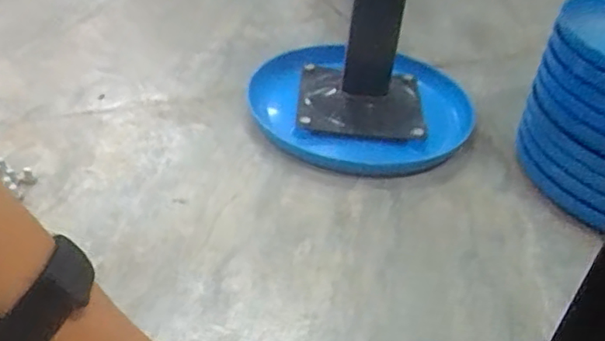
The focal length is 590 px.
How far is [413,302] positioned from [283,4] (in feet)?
2.198

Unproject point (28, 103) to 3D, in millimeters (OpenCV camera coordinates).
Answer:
(-354, -86, 758)

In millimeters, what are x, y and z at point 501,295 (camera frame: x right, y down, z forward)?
(186, 117, 554)

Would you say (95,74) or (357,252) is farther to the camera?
(95,74)

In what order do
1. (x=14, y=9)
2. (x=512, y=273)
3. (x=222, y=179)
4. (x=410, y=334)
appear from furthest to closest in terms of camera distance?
(x=14, y=9) > (x=222, y=179) > (x=512, y=273) > (x=410, y=334)

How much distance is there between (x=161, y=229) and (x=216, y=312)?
0.121 meters

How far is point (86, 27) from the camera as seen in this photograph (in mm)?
926

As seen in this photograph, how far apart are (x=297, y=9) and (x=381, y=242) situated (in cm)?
56.5

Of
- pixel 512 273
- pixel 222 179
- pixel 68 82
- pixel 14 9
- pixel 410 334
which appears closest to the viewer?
pixel 410 334

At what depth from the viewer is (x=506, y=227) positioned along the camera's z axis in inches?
25.03

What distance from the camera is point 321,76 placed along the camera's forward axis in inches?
32.28

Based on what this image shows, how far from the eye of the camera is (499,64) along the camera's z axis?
942mm

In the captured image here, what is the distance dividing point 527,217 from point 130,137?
1.541ft

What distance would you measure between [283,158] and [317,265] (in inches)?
6.62

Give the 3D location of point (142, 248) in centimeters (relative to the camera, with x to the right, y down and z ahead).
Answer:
(-15.2, 7.4, 55.9)

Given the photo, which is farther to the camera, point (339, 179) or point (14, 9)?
point (14, 9)

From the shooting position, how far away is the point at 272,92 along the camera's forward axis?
2.556ft

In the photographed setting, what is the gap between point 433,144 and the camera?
71.2 cm

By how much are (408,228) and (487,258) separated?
0.083m

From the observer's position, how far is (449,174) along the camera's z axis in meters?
0.708

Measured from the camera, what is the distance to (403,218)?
623 millimetres

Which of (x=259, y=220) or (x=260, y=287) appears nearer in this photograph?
(x=260, y=287)

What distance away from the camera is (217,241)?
1.894 feet
